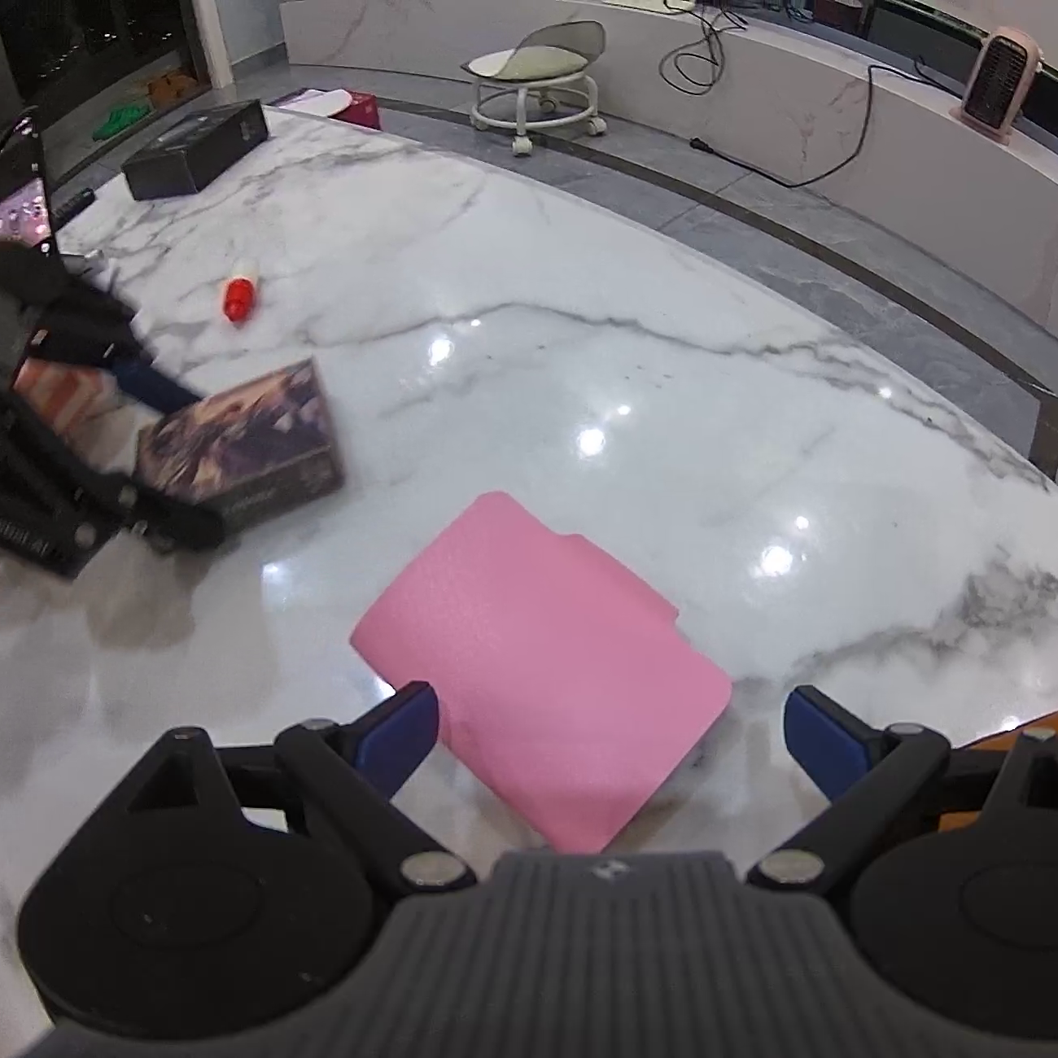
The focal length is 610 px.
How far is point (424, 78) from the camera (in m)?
1.39
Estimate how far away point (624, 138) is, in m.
1.16
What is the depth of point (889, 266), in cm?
98.6
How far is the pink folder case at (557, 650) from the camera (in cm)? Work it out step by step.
Physical size ~ 7.8 cm
Edges: (458, 758), (631, 571)
Size in the image = sqrt((631 - 458)**2 + (758 - 571)**2) = 255 px
Depth = focal length * physical size / size in the image = 610 * 7.8 / 255 = 18.7 cm
